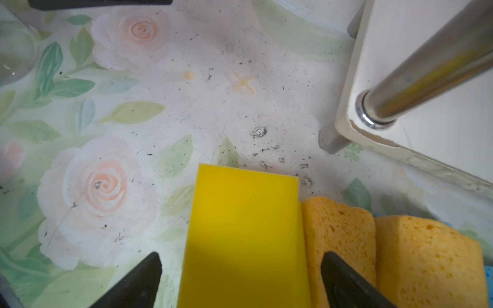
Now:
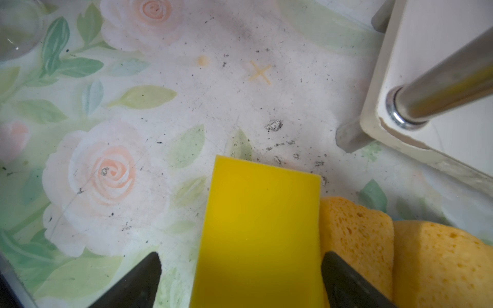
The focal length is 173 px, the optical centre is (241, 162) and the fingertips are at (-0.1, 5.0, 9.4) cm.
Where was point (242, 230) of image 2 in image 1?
[225, 232]
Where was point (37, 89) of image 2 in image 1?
[32, 111]
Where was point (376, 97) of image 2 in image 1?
[347, 101]
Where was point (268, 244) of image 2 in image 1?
[251, 244]
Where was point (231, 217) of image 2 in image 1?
[215, 220]
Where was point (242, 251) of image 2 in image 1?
[226, 252]
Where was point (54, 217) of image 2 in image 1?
[49, 232]
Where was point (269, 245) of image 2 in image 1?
[252, 245]
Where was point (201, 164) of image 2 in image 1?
[190, 172]
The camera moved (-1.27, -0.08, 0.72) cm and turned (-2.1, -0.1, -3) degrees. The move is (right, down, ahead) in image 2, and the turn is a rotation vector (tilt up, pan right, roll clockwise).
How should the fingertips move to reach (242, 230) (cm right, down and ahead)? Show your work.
Match in image 1: (225, 232)
Lens distortion: small
Corrected for the turn = (225, 232) rotated by (2.1, 0.1, 3) degrees = (222, 224)
Parallax in x = 222 - 242 = -20 px
Pixels from centre = 222 - 241 = -19 px
Depth = (focal length * move right - pixels from centre * move ahead) / parallax = (173 * (-1.27) - (-19) * 0.72) / (-20) = (-219.71 - (-13.68)) / (-20) = -206.03 / (-20) = 10.3 cm
Right of the camera ≈ 0.0 cm
Down from the camera ≈ 3.7 cm
Offset = (right, down, depth) - fingertips = (0.0, 3.7, 10.3) - (-0.1, 5.0, 9.4) = (0.1, -1.3, 0.9) cm
Between the fingers? maybe
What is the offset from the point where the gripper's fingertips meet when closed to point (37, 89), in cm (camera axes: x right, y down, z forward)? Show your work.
Match in image 1: (32, 111)
Lens distortion: small
Corrected for the turn = (32, 111) rotated by (2.1, 0.1, 3) degrees = (33, 93)
Parallax in x = 33 - 37 = -4 px, too small to triangulate
Depth by eye ≈ 16.8 cm
Right of the camera ≈ -19.8 cm
Down from the camera ≈ -6.7 cm
Offset = (right, down, depth) - fingertips = (-19.8, -6.7, 16.8) - (-0.1, 5.0, 9.4) = (-19.7, -11.7, 7.4) cm
Between the fingers? no
